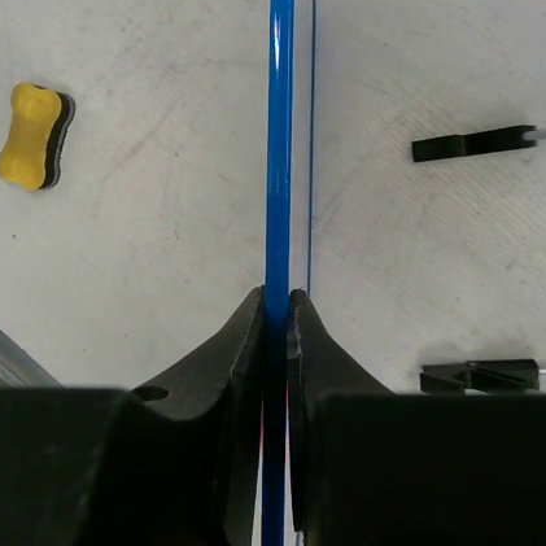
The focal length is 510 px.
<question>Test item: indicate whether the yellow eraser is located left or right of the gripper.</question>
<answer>Pretty sure it's left.</answer>
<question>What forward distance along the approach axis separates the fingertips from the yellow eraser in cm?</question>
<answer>The yellow eraser is 21.0 cm ahead.</answer>
